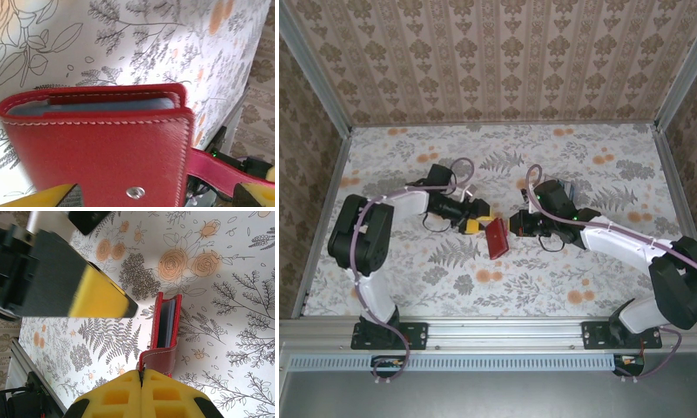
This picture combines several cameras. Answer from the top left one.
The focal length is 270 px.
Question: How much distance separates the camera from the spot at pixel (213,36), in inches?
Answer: 12 inches

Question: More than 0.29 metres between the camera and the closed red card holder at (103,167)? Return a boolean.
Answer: False

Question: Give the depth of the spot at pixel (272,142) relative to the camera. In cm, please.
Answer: 76 centimetres

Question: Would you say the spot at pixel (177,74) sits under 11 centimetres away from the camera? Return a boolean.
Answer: False

